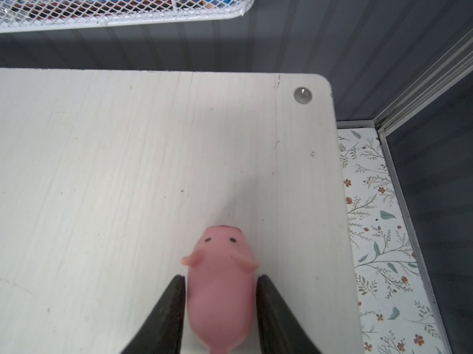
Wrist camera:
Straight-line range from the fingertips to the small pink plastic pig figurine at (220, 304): 0.6in.
